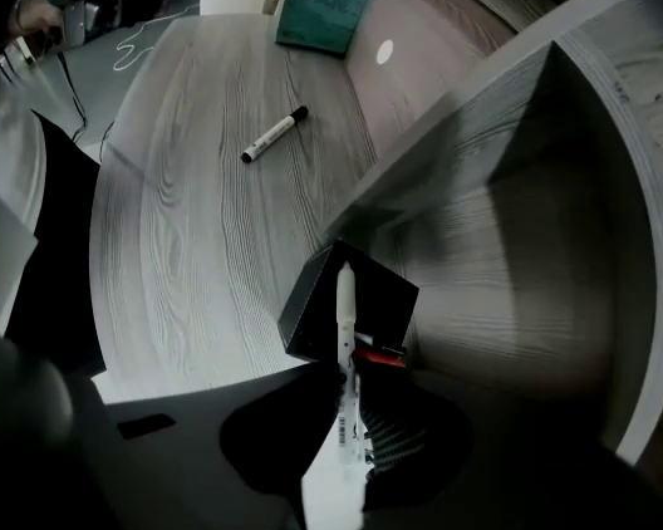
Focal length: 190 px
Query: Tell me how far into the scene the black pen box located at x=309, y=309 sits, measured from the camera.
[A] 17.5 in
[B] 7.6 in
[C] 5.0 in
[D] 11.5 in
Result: [C] 5.0 in
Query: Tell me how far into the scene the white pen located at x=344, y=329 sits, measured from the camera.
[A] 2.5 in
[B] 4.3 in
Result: [B] 4.3 in
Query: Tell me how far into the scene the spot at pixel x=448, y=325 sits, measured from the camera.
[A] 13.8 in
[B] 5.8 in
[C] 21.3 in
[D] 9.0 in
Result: [D] 9.0 in
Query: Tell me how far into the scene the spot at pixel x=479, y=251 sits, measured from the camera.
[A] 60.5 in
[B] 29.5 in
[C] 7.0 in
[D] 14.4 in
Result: [C] 7.0 in
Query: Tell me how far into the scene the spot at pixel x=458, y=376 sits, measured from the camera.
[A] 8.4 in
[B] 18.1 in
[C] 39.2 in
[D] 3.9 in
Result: [A] 8.4 in
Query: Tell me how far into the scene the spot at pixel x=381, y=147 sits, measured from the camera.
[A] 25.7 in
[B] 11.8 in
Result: [B] 11.8 in
